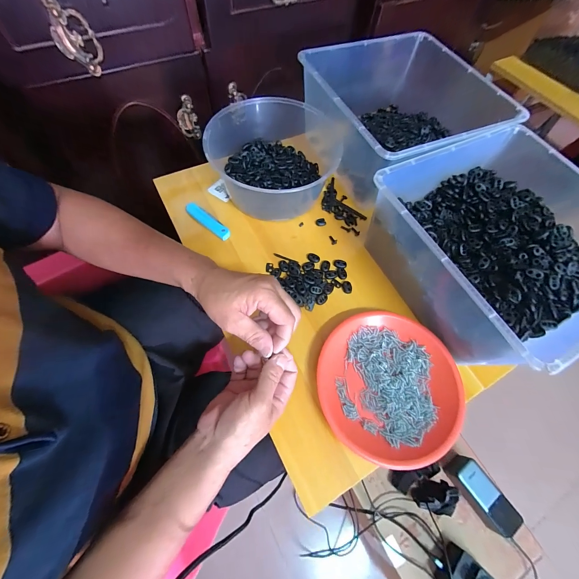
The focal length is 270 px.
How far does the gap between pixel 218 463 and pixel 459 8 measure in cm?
105.8

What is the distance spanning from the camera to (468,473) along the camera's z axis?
1.768 feet

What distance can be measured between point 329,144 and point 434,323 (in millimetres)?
411

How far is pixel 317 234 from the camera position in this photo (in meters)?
0.490

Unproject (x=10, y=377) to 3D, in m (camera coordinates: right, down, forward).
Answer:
(-0.204, 0.064, 0.195)

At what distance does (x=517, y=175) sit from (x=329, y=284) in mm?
365

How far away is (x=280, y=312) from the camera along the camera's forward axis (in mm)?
290

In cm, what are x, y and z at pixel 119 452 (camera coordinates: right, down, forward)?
(-19.2, 18.5, 30.2)

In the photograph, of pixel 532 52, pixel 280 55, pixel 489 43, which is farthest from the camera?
pixel 489 43

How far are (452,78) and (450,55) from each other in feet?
0.134

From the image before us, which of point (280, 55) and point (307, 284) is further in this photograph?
point (280, 55)

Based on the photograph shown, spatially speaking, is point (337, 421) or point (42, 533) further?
point (337, 421)

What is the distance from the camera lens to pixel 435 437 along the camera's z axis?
1.114ft

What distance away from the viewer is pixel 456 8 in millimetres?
647

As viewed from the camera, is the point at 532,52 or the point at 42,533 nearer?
the point at 42,533

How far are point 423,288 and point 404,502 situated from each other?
18.14 inches

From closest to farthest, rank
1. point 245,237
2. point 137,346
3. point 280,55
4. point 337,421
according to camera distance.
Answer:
point 337,421, point 137,346, point 245,237, point 280,55

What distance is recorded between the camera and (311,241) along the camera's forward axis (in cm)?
48.1

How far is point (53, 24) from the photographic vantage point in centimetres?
35.9

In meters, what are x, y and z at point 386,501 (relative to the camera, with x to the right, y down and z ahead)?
(0.199, 0.433, 0.544)

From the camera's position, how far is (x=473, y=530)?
1.773 feet

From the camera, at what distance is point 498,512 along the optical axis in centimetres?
52.0

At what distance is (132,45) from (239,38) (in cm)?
18.5
